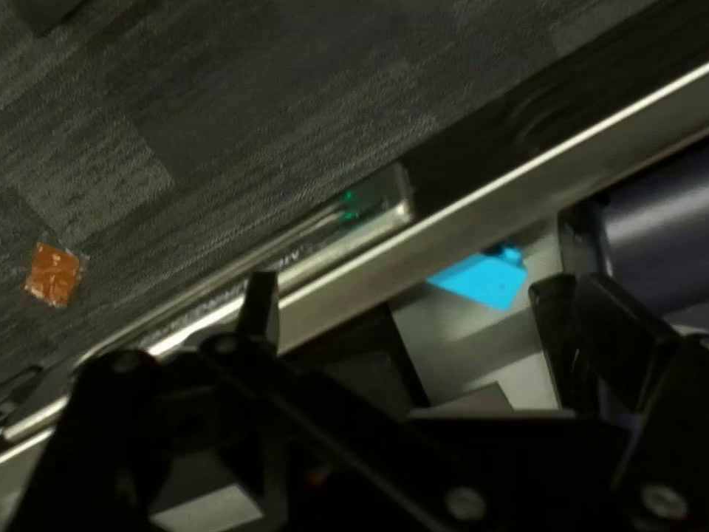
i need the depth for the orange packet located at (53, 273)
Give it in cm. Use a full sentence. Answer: Along the camera's viewing axis, the orange packet located at (53, 273) is 128.0 centimetres out.
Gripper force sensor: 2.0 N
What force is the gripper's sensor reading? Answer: 2.0 N
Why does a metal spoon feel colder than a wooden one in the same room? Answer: Metal conducts heat away from your hand faster than wood does.
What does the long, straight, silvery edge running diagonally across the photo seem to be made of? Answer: Shiny metal
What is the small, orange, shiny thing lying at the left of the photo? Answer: A small wrapped packet
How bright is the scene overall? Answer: Fairly dim, with dark areas
